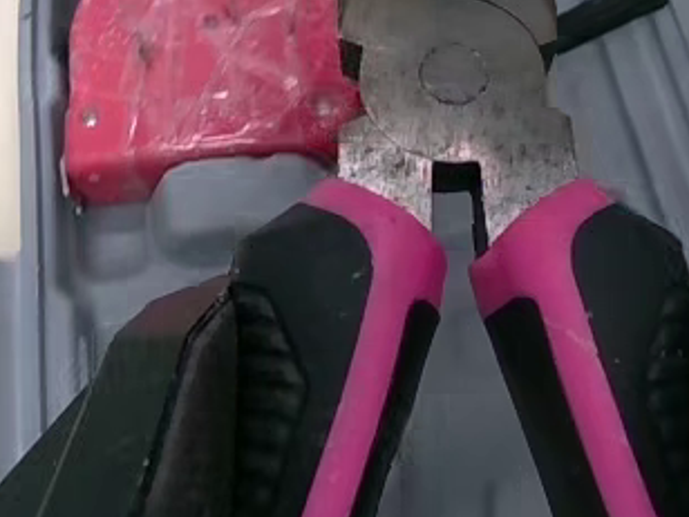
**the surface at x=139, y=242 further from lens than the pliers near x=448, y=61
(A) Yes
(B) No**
A

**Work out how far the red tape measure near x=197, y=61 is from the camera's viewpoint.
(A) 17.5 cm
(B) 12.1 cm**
A

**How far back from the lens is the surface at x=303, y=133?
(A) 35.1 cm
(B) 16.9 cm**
B

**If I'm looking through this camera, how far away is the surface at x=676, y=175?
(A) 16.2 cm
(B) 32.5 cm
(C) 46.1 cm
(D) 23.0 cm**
A

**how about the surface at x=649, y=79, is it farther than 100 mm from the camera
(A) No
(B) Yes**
B

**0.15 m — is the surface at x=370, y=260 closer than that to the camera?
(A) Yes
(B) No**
A

